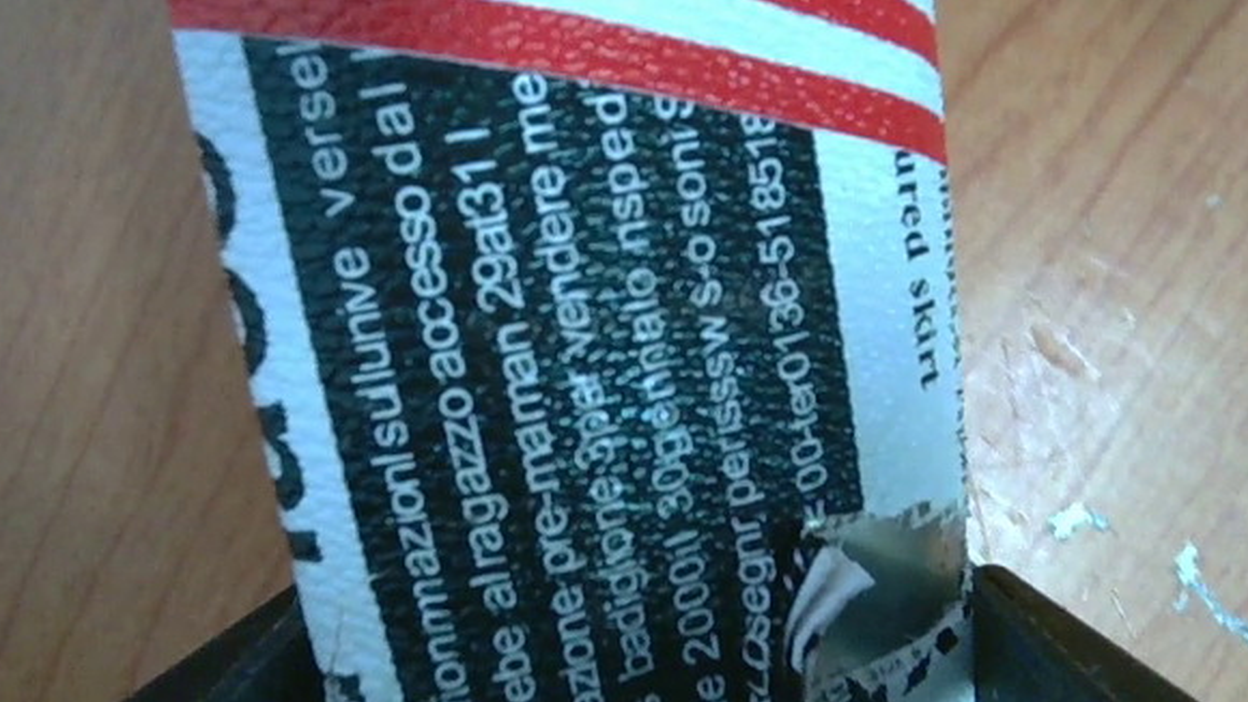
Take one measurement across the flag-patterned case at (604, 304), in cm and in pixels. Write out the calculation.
Real size ≈ 5.4 cm
Opposite edges: (239, 325), (954, 284)
Size in pixels = √((954 - 239)² + (325 - 284)²) = 716 px
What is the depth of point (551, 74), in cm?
5.6
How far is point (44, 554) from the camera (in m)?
0.092
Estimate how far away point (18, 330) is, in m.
0.089
